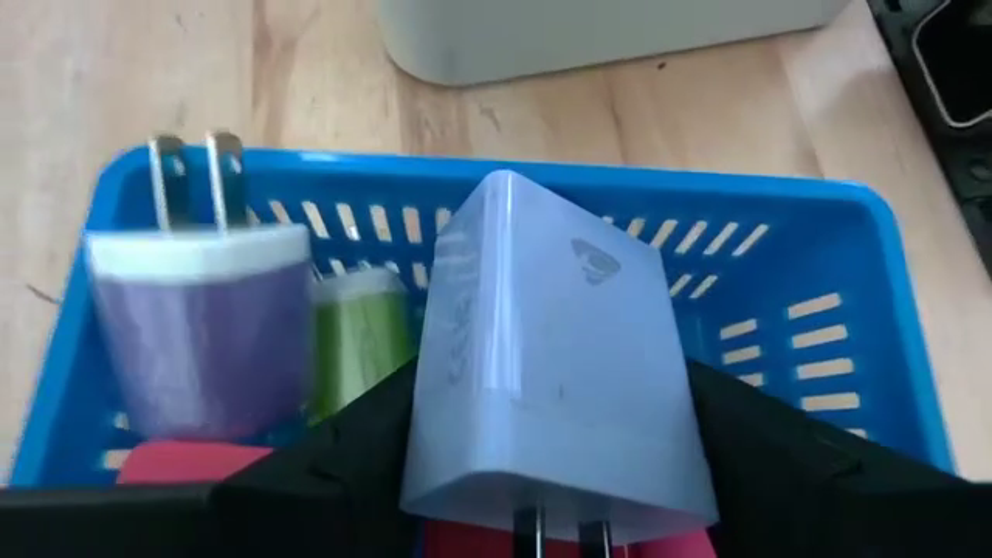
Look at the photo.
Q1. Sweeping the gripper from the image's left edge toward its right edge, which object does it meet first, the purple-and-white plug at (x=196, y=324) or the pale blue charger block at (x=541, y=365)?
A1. the purple-and-white plug

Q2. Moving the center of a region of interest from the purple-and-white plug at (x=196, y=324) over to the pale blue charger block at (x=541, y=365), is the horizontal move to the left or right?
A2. right

